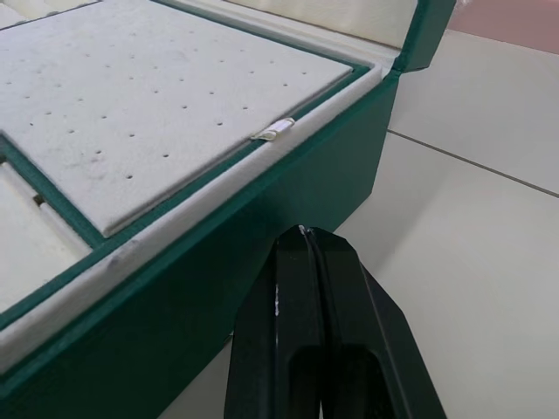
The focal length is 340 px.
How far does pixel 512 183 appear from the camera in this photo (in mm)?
166

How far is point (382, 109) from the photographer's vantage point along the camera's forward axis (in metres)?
0.120

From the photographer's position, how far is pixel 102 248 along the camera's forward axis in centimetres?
6.5

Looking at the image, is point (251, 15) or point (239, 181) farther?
point (251, 15)

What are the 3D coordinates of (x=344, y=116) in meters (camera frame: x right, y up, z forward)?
(0.021, 0.028, 0.106)

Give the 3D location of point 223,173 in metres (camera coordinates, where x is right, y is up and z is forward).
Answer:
(-0.013, 0.008, 0.080)

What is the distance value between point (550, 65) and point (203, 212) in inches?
11.91

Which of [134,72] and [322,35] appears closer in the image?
[134,72]

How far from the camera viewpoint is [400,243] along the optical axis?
14.2 centimetres

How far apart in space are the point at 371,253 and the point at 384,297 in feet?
0.242

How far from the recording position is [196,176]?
80 mm

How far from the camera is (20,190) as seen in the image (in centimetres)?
8.4

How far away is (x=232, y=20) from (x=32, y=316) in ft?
0.449

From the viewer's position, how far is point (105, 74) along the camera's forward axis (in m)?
0.116

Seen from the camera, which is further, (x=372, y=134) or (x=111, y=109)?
(x=372, y=134)

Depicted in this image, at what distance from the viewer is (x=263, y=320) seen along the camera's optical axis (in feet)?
0.207

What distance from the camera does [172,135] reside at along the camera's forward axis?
91mm

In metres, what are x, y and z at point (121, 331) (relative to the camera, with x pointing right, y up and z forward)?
(-0.031, -0.025, 0.068)

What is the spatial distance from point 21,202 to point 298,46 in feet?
0.335

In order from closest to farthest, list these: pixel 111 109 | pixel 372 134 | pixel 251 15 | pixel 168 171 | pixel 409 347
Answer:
pixel 409 347
pixel 168 171
pixel 111 109
pixel 372 134
pixel 251 15

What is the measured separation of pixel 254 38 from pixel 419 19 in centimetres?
6.0

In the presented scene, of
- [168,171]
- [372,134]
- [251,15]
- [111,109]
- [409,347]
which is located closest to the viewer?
[409,347]
